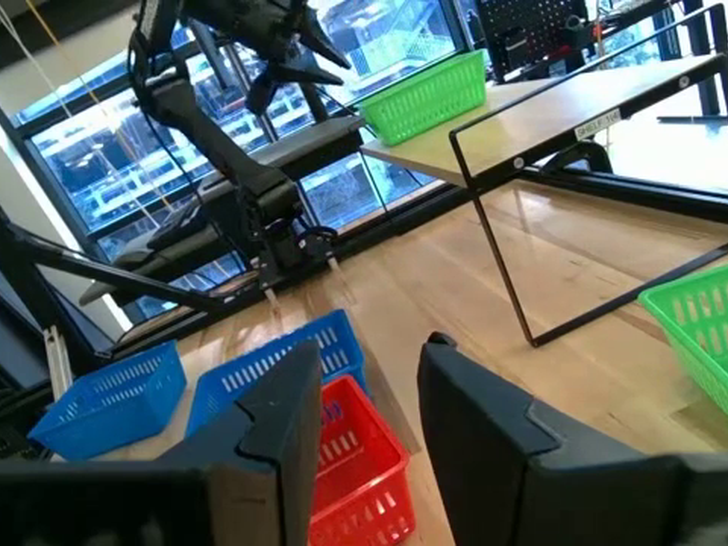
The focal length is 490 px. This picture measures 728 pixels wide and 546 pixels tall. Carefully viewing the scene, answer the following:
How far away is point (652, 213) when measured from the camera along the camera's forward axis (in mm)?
514

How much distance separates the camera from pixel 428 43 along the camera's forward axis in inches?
105.67

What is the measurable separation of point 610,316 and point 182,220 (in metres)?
1.054

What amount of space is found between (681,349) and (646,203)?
0.987ft

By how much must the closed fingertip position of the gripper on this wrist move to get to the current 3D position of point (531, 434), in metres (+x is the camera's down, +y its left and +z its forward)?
(0.002, -0.020, -0.043)

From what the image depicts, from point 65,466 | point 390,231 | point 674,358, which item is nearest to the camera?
point 65,466

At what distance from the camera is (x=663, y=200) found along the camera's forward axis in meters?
0.512

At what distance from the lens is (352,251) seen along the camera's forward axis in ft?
2.549

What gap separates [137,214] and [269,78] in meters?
2.155

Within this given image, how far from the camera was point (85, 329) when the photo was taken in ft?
2.358

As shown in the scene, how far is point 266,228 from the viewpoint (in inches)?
28.34

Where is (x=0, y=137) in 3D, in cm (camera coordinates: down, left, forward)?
(-62.0, 165.7, 209.5)

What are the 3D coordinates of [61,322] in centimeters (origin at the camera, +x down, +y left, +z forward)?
(6.9, 42.5, 65.4)

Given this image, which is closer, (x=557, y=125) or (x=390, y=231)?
(x=557, y=125)

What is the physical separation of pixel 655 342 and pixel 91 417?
20.59 inches

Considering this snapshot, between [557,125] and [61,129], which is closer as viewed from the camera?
[557,125]

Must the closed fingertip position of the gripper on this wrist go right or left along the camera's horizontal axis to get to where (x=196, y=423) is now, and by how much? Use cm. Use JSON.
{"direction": "left", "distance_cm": 14.7}

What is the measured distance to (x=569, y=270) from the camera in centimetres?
47.8

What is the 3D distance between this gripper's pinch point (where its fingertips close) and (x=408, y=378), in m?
0.322

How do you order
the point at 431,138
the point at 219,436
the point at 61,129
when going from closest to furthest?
the point at 219,436 < the point at 431,138 < the point at 61,129

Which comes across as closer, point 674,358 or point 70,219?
point 674,358

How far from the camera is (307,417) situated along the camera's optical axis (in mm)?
75

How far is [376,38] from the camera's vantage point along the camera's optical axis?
266.5 cm

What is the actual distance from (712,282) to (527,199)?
39.7cm

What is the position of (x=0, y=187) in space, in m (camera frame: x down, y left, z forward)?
(-0.388, 1.643, 2.078)

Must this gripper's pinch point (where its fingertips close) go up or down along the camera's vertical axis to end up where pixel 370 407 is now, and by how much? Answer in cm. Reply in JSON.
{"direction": "down", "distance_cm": 6.6}

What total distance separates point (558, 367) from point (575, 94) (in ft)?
0.731
